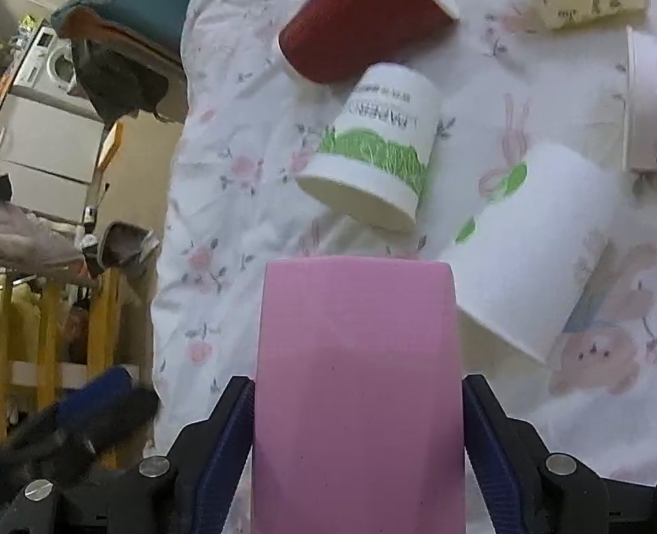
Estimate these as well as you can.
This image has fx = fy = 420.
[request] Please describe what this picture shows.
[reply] A gripper with dark fingers holds a pink rectangular block above a patterned white cloth on which several paper cups lie on their sides, with a cluttered room and a white front-loading machine visible in the background.
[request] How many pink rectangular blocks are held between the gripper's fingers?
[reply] One block.
[request] Which is at less depth: pixel <177, 363> or pixel <262, 416>?
[reply] pixel <262, 416>
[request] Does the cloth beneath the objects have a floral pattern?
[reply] Yes, the white cloth is decorated with pink flowers.
[request] What's the z-distance of pixel <39, 64> from the camera in centimetres? Leave out the unit.
[reply] 203.0
[request] From where this photo was taken, how far away is the spot seen at <354, 425> in centimetres? Leave out the unit.
[reply] 9.9
